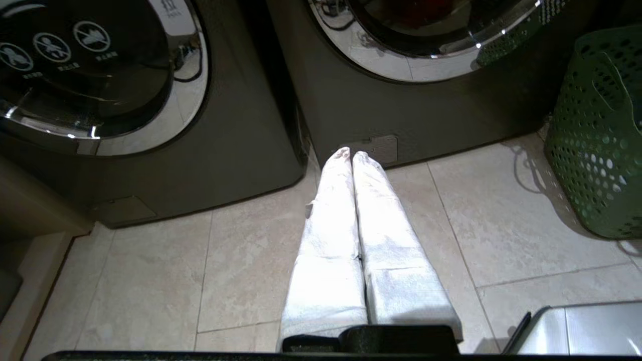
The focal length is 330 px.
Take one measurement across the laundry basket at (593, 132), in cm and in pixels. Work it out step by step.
Real size ~ 42.8 cm
Endpoints: (593, 32), (593, 232)
Apparent size = 232 - 32 = 200 px
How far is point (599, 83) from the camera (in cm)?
60.6
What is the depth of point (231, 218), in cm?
99.6
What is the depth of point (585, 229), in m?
0.74
